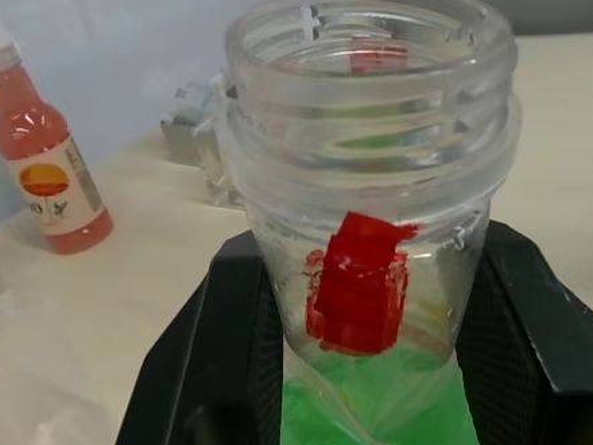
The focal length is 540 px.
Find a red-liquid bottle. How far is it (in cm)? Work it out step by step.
Position in the image: (37, 162)
Opposite edges: (6, 159), (68, 126)
Size in the image = √((68 - 6)² + (159 - 126)²) = 70 px
Real size ≈ 5.8 cm
Depth = focal length · real size / size in the image = 540 · 5.8 / 70 = 44.7 cm
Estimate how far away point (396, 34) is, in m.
0.07
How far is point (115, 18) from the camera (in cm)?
82.5
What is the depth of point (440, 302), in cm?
7.1
